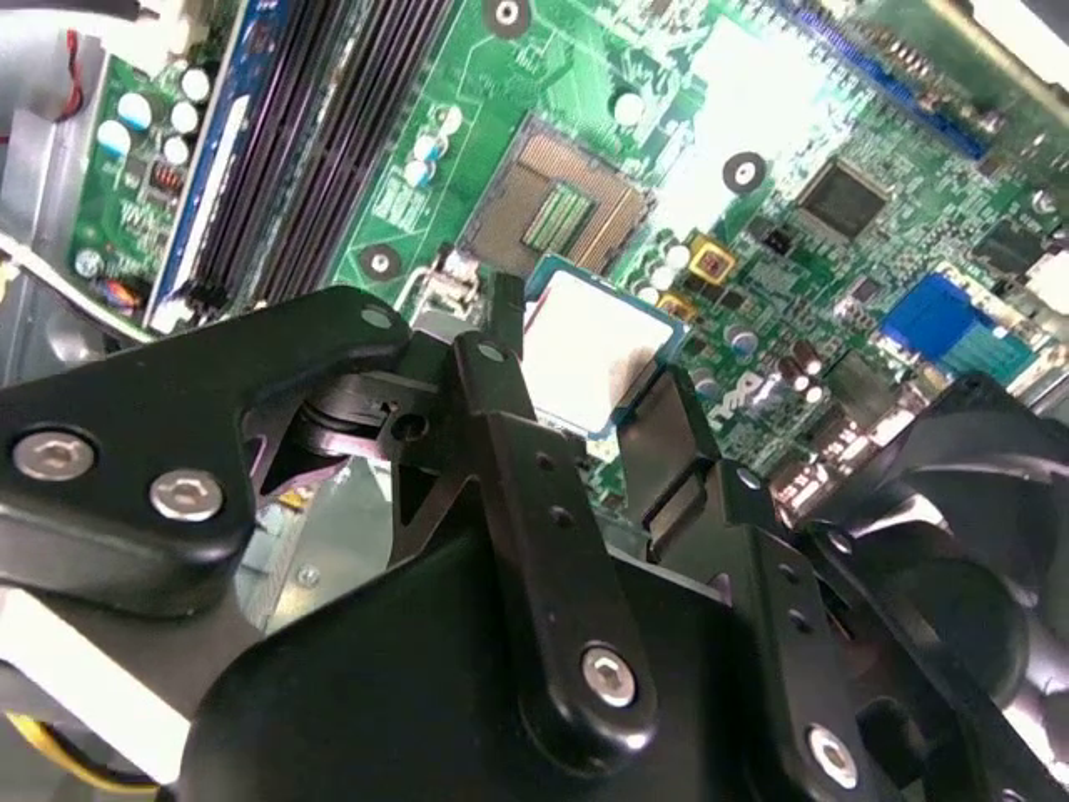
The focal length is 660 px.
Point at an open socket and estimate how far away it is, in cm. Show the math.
Position in the image: (560, 206)
Endpoints: (494, 180), (616, 252)
Size in the image = sqrt((616 - 494)**2 + (252 - 180)**2) = 142 px
Actual size ~ 4.0 cm
Distance = focal length * actual size / size in the image = 660 * 4.0 / 142 = 18.6 cm
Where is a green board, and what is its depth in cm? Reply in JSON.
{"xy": [567, 74], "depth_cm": 16.8}
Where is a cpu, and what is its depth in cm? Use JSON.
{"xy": [590, 350], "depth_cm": 15.0}
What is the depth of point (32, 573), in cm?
5.8
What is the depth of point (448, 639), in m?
0.067
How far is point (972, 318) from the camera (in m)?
0.183
